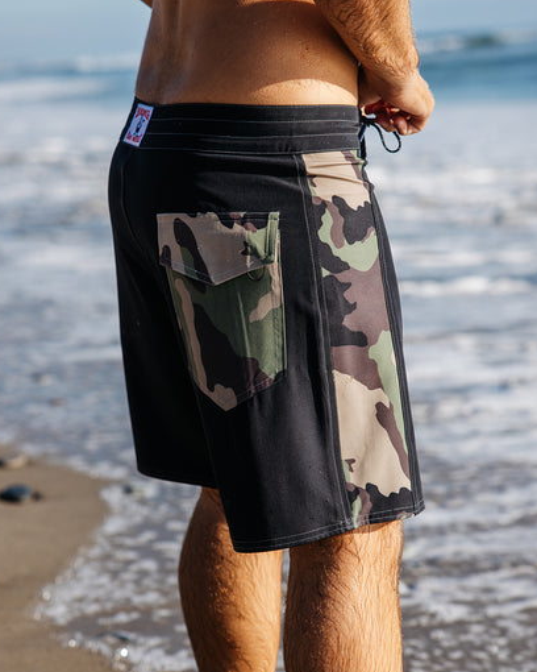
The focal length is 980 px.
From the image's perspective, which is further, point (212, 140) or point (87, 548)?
point (87, 548)

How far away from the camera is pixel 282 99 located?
1545 millimetres

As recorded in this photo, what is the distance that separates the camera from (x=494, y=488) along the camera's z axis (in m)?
3.33

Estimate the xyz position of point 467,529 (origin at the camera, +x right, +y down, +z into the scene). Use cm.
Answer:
(63, 61, 308)

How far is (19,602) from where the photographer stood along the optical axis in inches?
107

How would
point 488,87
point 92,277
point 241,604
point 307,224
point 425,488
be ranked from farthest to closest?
point 488,87
point 92,277
point 425,488
point 241,604
point 307,224

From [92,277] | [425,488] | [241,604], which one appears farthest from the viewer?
[92,277]

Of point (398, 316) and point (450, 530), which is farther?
point (450, 530)

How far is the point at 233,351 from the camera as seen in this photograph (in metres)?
1.57

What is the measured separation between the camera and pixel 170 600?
2.75 meters

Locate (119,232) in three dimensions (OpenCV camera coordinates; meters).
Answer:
(-0.28, -0.19, 1.80)

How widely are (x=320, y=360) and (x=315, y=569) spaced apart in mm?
364

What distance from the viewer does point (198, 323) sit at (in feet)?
5.26

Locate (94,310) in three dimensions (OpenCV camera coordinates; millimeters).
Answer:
(-992, -146, 5563)

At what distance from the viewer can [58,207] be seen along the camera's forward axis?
9396mm

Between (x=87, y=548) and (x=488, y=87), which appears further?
(x=488, y=87)

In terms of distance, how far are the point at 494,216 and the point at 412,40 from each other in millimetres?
6794

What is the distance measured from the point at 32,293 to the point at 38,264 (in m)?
0.90

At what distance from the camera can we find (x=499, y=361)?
4478mm

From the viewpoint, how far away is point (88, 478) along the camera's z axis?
3.51m

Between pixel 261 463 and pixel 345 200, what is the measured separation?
0.44m

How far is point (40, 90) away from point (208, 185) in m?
32.6

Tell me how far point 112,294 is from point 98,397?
1.73m
